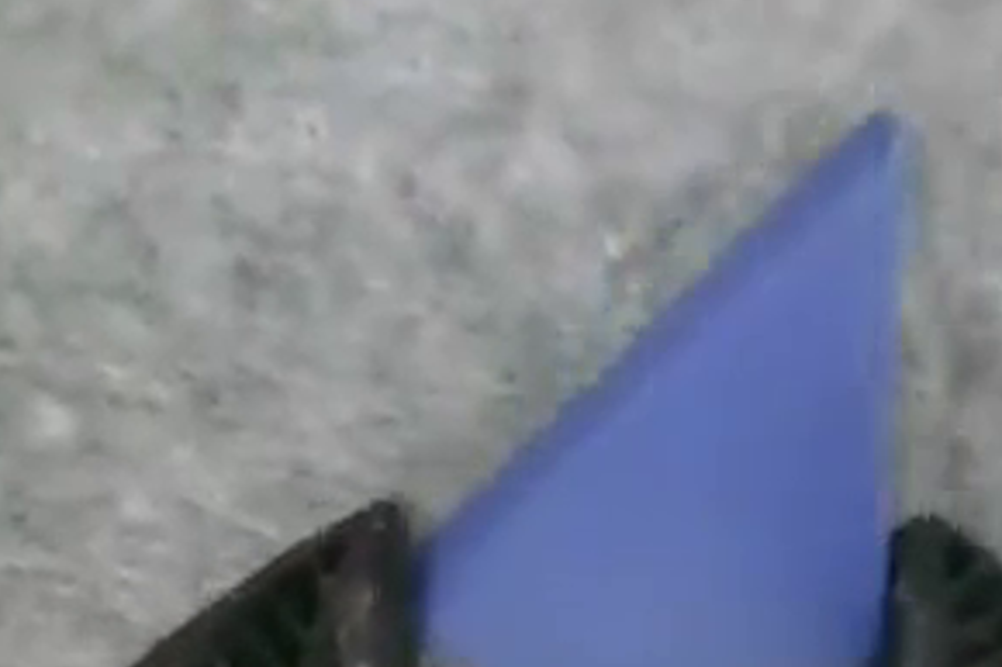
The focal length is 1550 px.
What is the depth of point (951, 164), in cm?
10.6
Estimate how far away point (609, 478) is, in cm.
11.2
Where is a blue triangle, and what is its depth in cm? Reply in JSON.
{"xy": [661, 585], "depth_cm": 11.6}
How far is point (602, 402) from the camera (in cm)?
11.1
